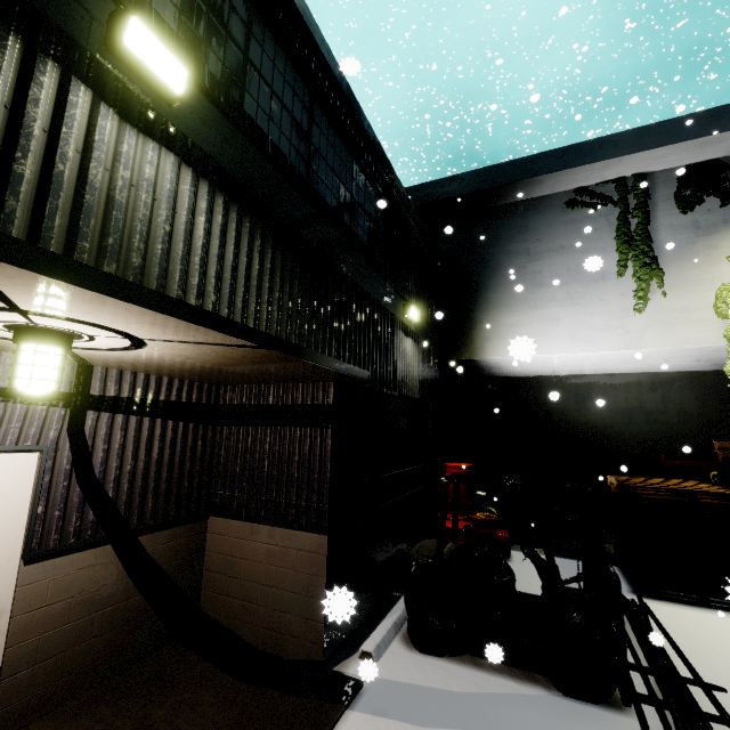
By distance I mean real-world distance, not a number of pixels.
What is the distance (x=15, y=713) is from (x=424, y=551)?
4453mm

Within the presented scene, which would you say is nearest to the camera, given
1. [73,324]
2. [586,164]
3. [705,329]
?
[73,324]

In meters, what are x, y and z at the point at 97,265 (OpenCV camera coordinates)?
(-1.63, -0.61, 2.23)

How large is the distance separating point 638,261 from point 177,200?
37.1 ft

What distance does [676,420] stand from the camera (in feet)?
39.6

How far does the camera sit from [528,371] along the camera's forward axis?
1320 centimetres

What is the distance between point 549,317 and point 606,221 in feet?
10.1

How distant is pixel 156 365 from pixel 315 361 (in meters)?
1.78

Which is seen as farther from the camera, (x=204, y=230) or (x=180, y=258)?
(x=204, y=230)

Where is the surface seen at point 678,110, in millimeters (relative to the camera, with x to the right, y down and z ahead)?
(4091, -3331, 4770)

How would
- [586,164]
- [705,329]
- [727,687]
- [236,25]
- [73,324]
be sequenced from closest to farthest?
[73,324]
[236,25]
[727,687]
[705,329]
[586,164]

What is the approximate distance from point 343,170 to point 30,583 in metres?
6.26

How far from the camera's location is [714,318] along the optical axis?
897 centimetres

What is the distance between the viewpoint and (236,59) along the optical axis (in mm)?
3635

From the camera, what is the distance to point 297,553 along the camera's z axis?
15.2ft

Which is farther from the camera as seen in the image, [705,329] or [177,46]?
[705,329]

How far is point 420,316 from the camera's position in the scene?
877 cm

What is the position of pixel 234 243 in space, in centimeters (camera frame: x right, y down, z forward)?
(-118, -109, 329)

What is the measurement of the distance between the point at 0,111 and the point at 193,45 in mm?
2007

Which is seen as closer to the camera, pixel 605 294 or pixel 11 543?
pixel 11 543

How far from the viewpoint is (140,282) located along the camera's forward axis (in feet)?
8.11

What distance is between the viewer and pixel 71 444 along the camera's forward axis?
3.79 meters

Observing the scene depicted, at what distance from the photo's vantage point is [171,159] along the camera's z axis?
2.74 meters
